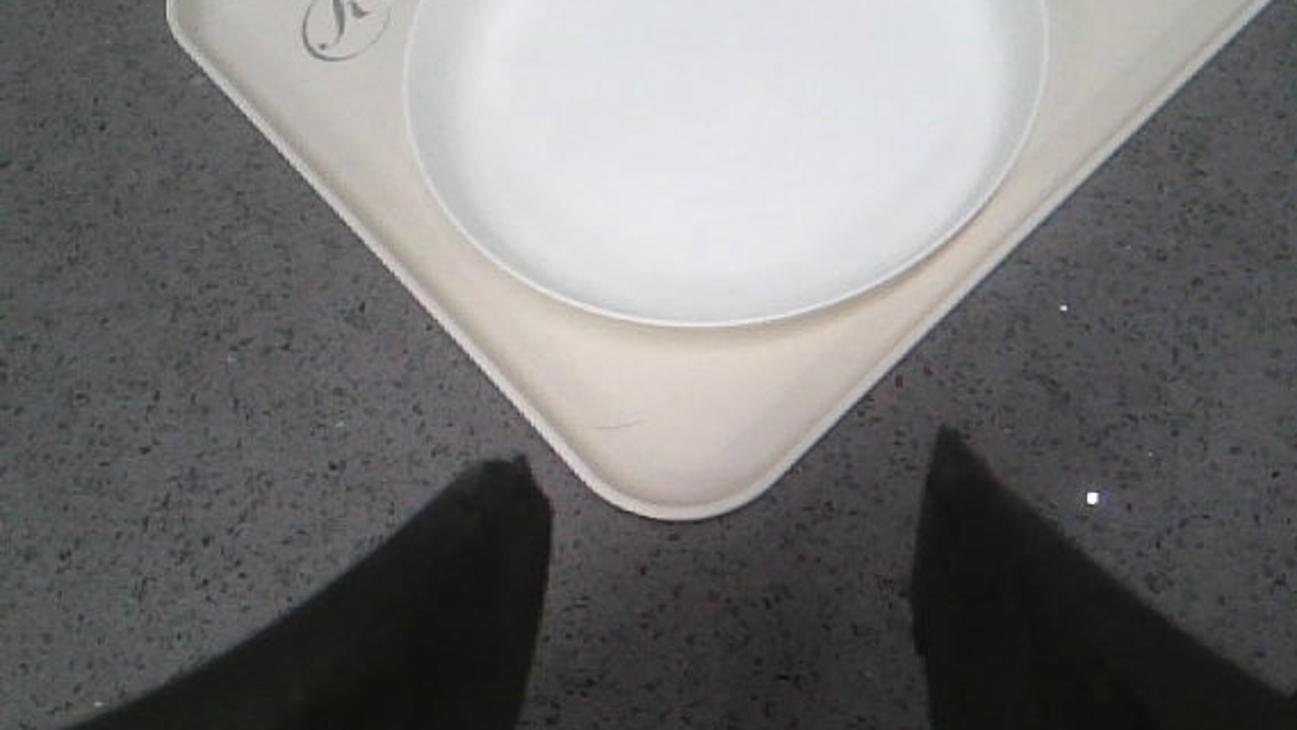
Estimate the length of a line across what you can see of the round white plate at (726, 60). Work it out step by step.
Actual size ~ 18.4 cm
Edges: (406, 65), (1042, 65)
Apparent size = 1042 - 406 = 636 px
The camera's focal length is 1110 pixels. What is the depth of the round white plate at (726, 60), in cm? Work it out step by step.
Depth = focal length * actual size / apparent size = 1110 * 18.4 / 636 = 32.1 cm
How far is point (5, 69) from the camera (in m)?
0.375
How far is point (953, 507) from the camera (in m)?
0.107
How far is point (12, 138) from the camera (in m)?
0.361
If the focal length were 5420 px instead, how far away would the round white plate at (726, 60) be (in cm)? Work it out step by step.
Depth = focal length * actual size / apparent size = 5420 * 18.4 / 636 = 156.8 cm
